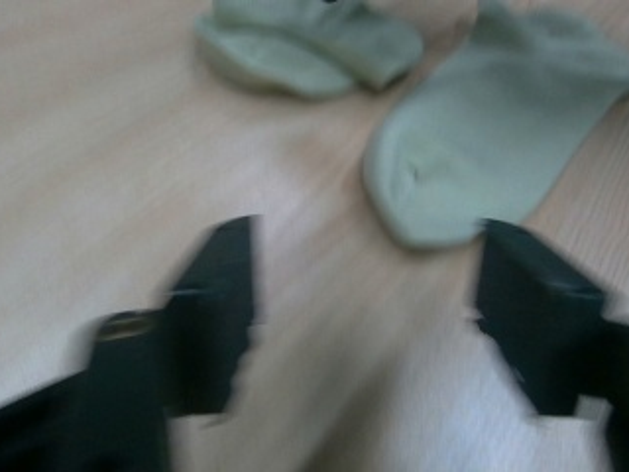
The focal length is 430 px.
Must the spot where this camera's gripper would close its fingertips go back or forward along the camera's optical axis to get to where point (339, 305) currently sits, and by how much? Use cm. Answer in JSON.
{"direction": "forward", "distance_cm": 2.4}

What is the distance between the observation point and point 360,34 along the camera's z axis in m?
0.20

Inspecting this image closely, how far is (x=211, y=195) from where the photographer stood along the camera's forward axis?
0.16 meters

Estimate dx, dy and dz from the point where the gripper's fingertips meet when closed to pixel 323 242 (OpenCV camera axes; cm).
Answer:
(-1.0, -0.5, 3.6)

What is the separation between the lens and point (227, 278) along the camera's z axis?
0.247 ft

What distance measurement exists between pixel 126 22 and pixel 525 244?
0.21 metres

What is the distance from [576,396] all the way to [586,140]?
0.537 ft

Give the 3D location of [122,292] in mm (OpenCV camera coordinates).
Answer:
(-59, 17, 133)

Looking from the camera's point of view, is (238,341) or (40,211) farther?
(40,211)

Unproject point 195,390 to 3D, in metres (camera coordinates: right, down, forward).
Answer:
(-0.020, 0.026, 0.073)

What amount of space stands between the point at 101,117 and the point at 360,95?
11.0cm

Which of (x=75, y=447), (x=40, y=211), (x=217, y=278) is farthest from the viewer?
(x=40, y=211)

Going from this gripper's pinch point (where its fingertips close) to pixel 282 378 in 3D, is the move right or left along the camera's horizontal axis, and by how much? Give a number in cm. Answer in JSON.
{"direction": "left", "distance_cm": 2.3}

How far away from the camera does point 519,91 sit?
203 millimetres

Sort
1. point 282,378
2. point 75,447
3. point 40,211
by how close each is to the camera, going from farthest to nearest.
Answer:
point 40,211, point 282,378, point 75,447

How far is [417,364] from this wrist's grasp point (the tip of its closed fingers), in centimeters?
3.9

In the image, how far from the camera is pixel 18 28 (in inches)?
7.73

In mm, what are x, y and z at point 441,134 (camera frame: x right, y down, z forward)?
(53, -42, 176)

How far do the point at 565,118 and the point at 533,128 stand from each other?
0.02m

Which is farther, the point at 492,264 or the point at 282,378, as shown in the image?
the point at 282,378

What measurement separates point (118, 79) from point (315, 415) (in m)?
0.16

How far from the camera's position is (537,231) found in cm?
16.0

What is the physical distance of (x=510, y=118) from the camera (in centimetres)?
19.0

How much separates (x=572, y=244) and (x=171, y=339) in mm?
151

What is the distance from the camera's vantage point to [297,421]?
0.383 ft

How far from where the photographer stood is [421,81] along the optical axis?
0.20 m

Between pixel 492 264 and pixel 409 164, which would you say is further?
pixel 409 164
